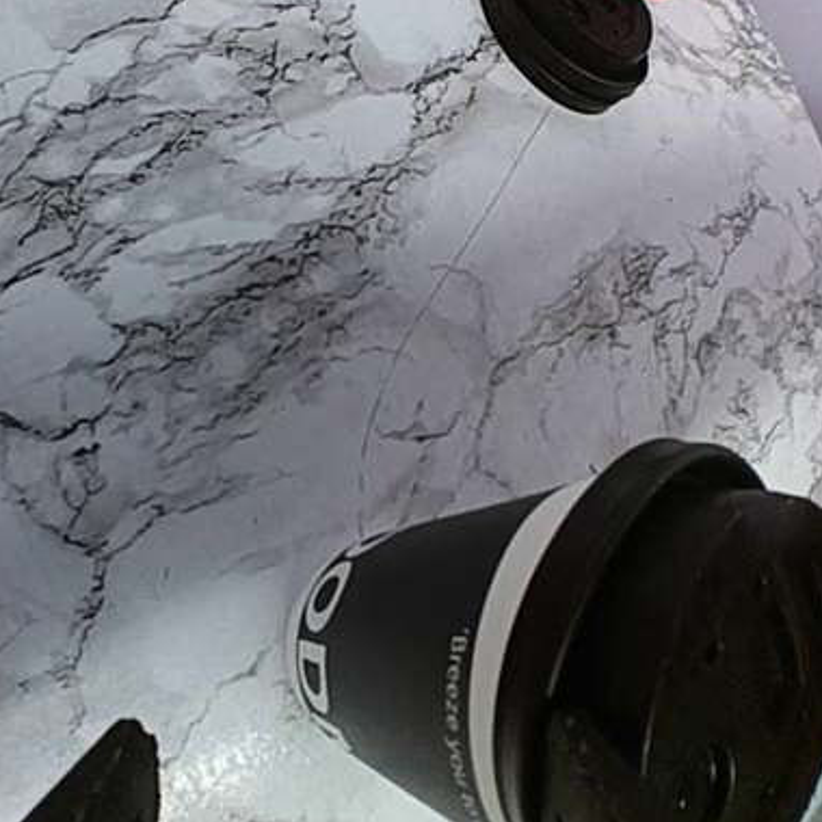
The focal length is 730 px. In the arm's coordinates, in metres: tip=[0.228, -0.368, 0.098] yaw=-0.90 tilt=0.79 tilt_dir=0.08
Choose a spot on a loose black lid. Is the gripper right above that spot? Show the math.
Loose black lid: at (565, 22)
Where the gripper would land: (167, 648)
Error right in the picture ≈ 0.148 m
Error up in the picture ≈ 0.230 m
Picture right, in the arm's axes = (cos(yaw), sin(yaw)) = (cos(-0.90), sin(-0.90)) = (0.622, -0.783)
Picture up, in the arm's axes = (-sin(yaw), cos(yaw)) = (0.783, 0.622)
Move = error right × picture right + error up × picture up = 0.148 × (0.622, -0.783) + 0.230 × (0.783, 0.622) = (0.272, 0.027) m
Target = tip + move = (0.228, -0.368) + (0.272, 0.027) = (0.500, -0.341) m
Length of the move = √(0.272² + 0.027²) = 0.273 m
Lined up (within 0.02 m)? 0.273 ≥ 0.02, so no
